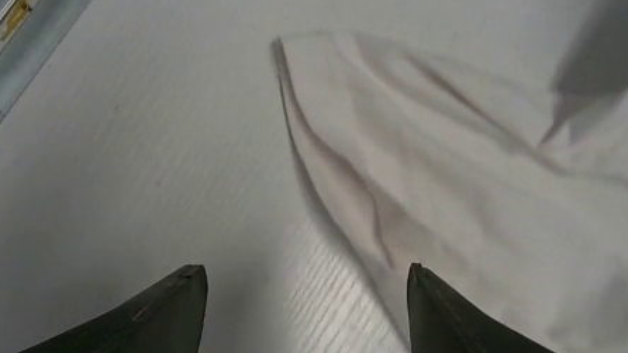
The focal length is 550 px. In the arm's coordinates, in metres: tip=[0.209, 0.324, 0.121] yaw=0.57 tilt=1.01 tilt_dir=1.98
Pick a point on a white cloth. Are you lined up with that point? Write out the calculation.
White cloth: pixel (611, 231)
Spot straight below the gripper: (258, 277)
Error right in the image ≈ 0.188 m
Error up in the image ≈ 0.026 m
Image right, in the arm's axes = (cos(yaw), sin(yaw)) = (cos(0.57), sin(0.57)) = (0.842, 0.540)
Image up, in the arm's axes = (-sin(yaw), cos(yaw)) = (-0.540, 0.842)
Move = error right · image right + error up · image up = 0.188 · (0.842, 0.540) + 0.026 · (-0.540, 0.842) = (0.144, 0.123) m
Goal = tip + move = (0.209, 0.324) + (0.144, 0.123) = (0.353, 0.447) m
Distance to move = √(0.144² + 0.123²) = 0.189 m
Lined up (within 0.02 m)? 0.189 ≥ 0.02, so no
